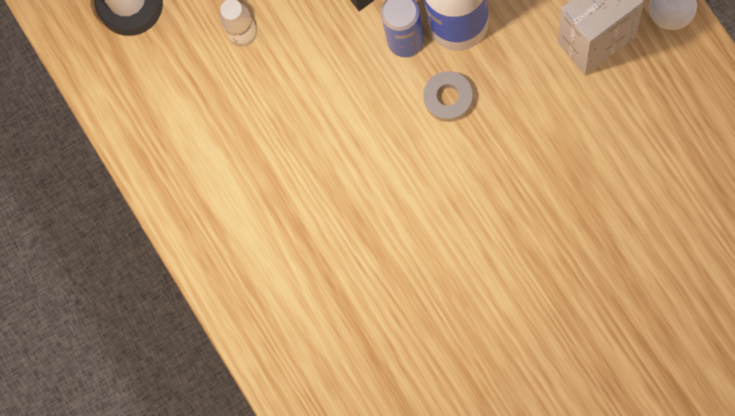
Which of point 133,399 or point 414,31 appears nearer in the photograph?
point 414,31

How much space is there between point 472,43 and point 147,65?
47.5 cm

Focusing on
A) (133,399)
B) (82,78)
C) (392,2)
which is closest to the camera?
(392,2)

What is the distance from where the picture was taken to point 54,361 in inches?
123.79

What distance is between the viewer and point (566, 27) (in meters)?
2.383

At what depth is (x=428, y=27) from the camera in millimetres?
2496

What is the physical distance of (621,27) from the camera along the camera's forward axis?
93.40 inches

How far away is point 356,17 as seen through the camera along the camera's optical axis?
2.524 metres

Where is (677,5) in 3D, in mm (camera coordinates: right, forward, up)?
(432, 2421, 282)

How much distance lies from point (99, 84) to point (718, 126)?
893 millimetres

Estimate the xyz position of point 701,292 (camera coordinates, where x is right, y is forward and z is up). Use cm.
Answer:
(46.2, 240.0, -11.7)

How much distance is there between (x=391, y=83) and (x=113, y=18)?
0.413 m

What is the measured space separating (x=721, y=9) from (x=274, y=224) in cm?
112.4

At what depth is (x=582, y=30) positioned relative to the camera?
2.326m

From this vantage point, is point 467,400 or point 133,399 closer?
point 467,400

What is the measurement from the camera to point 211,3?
2547 millimetres

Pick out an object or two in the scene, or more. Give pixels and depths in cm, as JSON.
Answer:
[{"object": "box", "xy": [597, 29], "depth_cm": 232.4}, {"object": "bottle", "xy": [237, 23], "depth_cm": 244.5}]

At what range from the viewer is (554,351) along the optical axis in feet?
7.871
